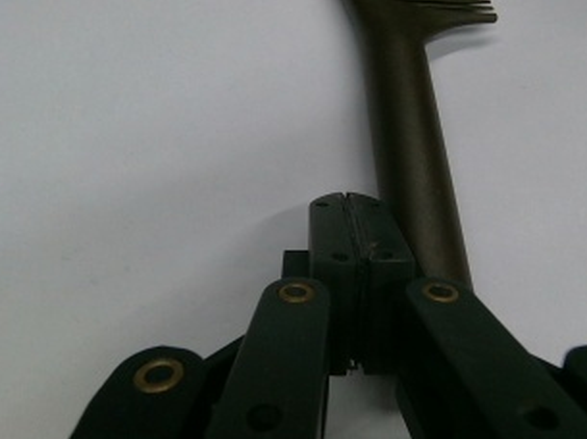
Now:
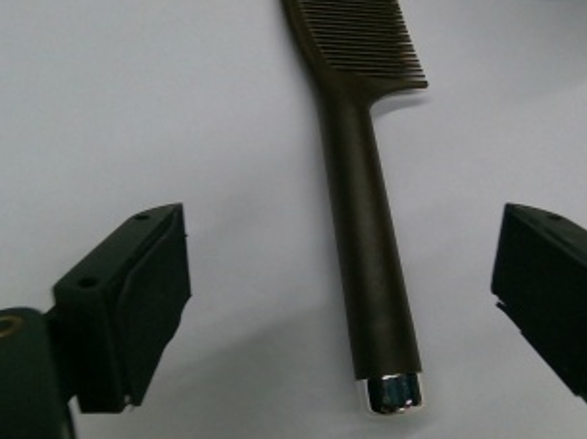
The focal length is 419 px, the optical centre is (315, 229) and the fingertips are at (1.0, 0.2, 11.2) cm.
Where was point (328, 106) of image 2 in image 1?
[373, 39]
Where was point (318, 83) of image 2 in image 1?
[361, 13]
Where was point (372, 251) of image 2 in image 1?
[426, 209]
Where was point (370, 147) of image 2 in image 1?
[425, 90]
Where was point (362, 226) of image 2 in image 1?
[414, 182]
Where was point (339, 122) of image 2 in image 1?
[386, 55]
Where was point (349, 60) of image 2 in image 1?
out of view
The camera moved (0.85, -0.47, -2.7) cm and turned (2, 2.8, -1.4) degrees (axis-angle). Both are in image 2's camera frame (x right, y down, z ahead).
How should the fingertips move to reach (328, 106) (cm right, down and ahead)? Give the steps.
Match in image 1: (373, 39)
Lens distortion: small
Corrected for the turn = (373, 39) rotated by (-2, -2.8, 1.4) degrees = (356, 59)
Parallax in y = 59 − 106 = -47 px
Pixels from centre = 59 − 229 = -170 px
Depth = (focal length × move down − pixels from centre × move ahead) / parallax = (419 × (-0.47) − (-170) × (-2.7)) / (-47) = (-196.93 − 459) / (-47) = -655.93 / (-47) = 14.0 cm
Right of the camera = (x − centre x) × depth / focal length = (328 − 315) × 14.0 / 419 = 0.4 cm
Down from the camera = (y − centre y) × depth / focal length = (106 − 229) × 14.0 / 419 = -4.1 cm
From the fingertips = (right, down, depth) − fingertips = (0.4, -4.1, 14.0) − (1.0, 0.2, 11.2) = (-0.6, -4.3, 2.8) cm
Between the fingers? no
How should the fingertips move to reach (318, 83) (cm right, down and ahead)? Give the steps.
Match in image 1: (361, 13)
Lens distortion: small
Corrected for the turn = (361, 13) rotated by (-2, -2.8, 1.4) degrees = (345, 33)
Parallax in y = 33 − 83 = -50 px
Pixels from centre = 33 − 229 = -196 px
Depth = (focal length × move down − pixels from centre × move ahead) / parallax = (419 × (-0.47) − (-196) × (-2.7)) / (-50) = (-196.93 − 529.2) / (-50) = -726.13 / (-50) = 14.5 cm
Right of the camera = (x − centre x) × depth / focal length = (318 − 315) × 14.5 / 419 = 0.1 cm
Down from the camera = (y − centre y) × depth / focal length = (83 − 229) × 14.5 / 419 = -5.1 cm
From the fingertips = (right, down, depth) − fingertips = (0.1, -5.1, 14.5) − (1.0, 0.2, 11.2) = (-0.9, -5.3, 3.3) cm
Between the fingers? no
